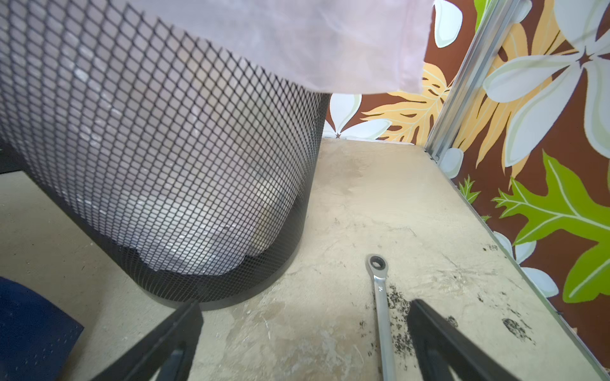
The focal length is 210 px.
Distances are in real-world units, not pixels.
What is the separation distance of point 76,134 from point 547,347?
0.361m

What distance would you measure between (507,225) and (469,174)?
0.114m

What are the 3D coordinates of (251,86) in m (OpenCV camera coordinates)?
(-0.023, -0.043, 0.096)

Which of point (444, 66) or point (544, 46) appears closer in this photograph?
point (544, 46)

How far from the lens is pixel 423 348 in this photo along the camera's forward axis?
8.4 cm

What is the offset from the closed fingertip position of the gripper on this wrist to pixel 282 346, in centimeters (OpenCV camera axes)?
(-1.8, 6.7, 7.7)

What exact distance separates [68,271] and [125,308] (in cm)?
7.5

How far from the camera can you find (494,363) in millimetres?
61

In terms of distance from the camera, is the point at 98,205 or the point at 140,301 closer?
the point at 98,205

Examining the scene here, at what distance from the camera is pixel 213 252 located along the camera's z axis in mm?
152

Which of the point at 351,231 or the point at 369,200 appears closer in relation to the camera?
the point at 351,231

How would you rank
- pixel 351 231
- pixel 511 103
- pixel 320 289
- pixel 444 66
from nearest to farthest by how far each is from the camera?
pixel 320 289 < pixel 351 231 < pixel 511 103 < pixel 444 66

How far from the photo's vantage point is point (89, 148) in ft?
0.307

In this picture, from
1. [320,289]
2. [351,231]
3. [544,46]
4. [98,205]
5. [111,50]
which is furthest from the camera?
[544,46]

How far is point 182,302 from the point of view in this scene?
0.175 m

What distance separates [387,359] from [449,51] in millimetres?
473

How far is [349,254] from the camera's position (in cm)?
24.3

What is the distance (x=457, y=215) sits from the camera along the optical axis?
307mm

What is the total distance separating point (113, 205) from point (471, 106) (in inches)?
21.70

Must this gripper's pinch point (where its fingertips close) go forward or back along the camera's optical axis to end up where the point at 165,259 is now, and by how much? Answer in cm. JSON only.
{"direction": "forward", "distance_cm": 5.3}

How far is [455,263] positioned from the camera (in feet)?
0.814

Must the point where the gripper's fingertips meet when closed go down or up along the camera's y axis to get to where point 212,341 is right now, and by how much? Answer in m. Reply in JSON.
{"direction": "down", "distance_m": 0.062}

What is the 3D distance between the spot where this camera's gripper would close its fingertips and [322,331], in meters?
0.108

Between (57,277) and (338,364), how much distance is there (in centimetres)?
26.0

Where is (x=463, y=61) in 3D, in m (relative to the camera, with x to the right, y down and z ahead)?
(0.300, -0.225, 0.402)

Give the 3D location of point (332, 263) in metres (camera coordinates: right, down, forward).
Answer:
(0.031, 0.074, 0.232)

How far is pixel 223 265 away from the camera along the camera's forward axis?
6.45 inches
